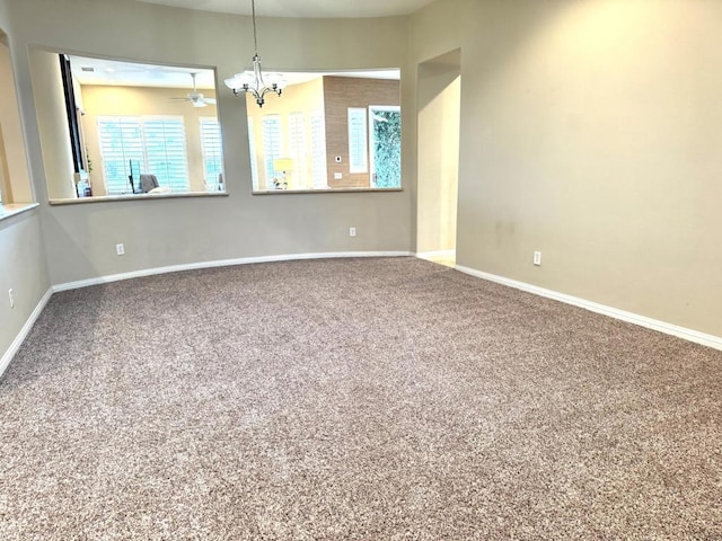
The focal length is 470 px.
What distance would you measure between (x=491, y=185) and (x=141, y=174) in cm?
744

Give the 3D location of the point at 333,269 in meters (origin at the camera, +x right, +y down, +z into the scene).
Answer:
(-0.32, -0.01, 5.44)

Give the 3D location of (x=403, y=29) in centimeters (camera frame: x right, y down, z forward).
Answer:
(52, -295, 571)

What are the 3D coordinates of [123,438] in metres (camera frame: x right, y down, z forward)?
(-1.06, 0.76, 2.08)

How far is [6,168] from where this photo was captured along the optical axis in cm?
410

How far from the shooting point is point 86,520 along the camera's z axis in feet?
5.24

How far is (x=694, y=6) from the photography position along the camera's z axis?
2.90 m

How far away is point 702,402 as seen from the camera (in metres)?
2.31

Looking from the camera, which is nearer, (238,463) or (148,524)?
(148,524)

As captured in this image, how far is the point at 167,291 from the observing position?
182 inches

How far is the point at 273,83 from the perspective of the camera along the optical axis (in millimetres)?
4926

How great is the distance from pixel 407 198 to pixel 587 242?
8.98 feet

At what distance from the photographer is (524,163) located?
432cm

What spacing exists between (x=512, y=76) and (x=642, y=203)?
5.75ft

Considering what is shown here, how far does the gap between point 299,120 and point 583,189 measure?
687 centimetres

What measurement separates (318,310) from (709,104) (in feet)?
10.0

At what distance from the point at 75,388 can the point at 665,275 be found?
383 cm

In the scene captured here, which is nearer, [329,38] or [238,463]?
[238,463]

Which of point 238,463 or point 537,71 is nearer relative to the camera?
point 238,463

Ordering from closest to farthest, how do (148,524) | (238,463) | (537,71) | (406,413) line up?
1. (148,524)
2. (238,463)
3. (406,413)
4. (537,71)

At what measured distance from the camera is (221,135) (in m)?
5.52

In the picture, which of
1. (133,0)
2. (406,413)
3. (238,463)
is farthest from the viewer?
(133,0)

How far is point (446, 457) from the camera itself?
6.24 ft
